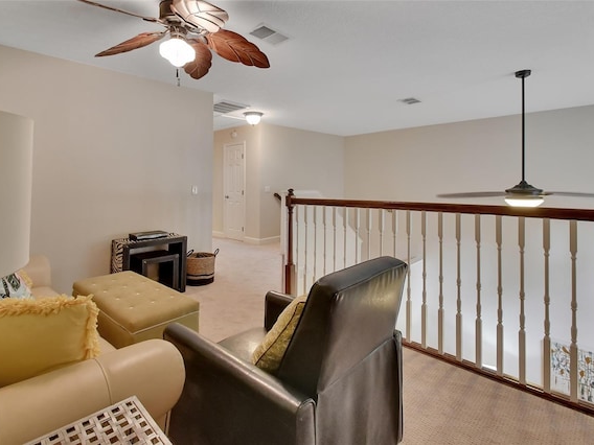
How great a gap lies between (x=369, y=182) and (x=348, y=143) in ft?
3.66

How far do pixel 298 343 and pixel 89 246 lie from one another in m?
3.17

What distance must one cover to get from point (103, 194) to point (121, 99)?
1.03 meters

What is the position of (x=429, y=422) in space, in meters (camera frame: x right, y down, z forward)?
(0.66, 0.99, 1.60)

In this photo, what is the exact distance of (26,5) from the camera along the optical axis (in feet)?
7.35

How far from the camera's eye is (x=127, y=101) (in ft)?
11.6

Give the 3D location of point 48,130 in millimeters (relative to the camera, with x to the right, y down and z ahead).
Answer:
(-2298, -857, 3075)

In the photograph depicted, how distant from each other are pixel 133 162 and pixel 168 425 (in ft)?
9.72

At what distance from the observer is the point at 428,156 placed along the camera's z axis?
244 inches

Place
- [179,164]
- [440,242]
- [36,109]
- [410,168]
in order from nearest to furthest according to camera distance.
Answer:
[440,242]
[36,109]
[179,164]
[410,168]

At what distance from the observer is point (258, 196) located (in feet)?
20.3

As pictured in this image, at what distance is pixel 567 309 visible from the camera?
419 cm

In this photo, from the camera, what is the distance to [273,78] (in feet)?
11.8

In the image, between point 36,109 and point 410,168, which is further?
point 410,168

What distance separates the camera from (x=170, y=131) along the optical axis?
387cm

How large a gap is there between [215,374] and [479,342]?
5.52ft

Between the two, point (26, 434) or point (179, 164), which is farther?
point (179, 164)

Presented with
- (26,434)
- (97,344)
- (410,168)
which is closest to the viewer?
(26,434)

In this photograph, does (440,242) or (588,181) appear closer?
(440,242)

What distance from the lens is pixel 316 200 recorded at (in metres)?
2.98

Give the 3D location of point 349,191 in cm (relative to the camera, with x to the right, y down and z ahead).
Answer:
(125, -73, 768)

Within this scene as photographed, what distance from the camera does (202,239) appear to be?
4299mm

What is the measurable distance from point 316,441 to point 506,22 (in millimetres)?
2868
